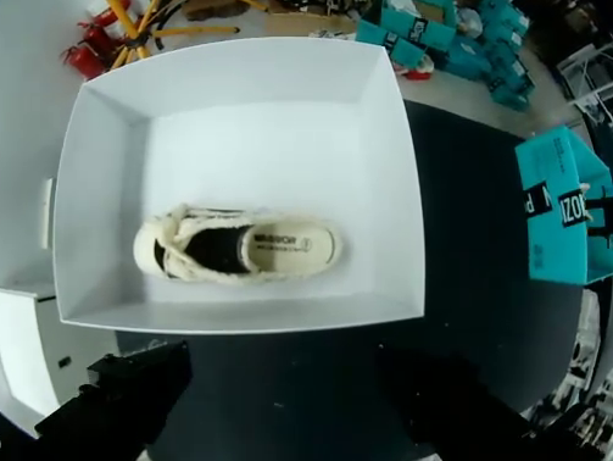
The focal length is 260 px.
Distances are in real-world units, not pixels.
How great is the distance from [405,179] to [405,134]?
0.045 m

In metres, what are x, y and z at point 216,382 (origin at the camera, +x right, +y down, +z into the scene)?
(-0.129, 0.221, 0.312)

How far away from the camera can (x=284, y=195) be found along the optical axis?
346 mm

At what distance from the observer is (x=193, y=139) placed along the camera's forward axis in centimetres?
33.9

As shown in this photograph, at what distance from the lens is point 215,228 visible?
26.9cm

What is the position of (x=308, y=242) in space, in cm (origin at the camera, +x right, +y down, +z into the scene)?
(0.3, 1.4, 31.6)

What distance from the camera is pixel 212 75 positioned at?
10.56 inches

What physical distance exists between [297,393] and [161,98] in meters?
0.476

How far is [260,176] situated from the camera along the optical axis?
344 millimetres

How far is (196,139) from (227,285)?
218 millimetres

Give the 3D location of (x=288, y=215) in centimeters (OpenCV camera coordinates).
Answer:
(-2.1, -1.8, 30.4)

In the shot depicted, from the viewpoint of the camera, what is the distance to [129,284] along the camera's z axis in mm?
311

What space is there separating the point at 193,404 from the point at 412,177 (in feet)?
1.398

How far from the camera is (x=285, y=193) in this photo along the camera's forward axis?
34.6cm

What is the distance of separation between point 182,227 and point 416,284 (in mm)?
246

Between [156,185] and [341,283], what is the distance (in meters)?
0.302

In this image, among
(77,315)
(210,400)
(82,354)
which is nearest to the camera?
(77,315)

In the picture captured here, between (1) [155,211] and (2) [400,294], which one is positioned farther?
(1) [155,211]

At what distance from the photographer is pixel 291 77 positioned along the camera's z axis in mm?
296

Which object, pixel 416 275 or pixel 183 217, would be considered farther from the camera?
pixel 183 217

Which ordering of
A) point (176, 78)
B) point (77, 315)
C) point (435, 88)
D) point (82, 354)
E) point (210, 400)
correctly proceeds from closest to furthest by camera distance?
1. point (77, 315)
2. point (176, 78)
3. point (210, 400)
4. point (82, 354)
5. point (435, 88)

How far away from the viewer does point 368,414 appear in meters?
0.331
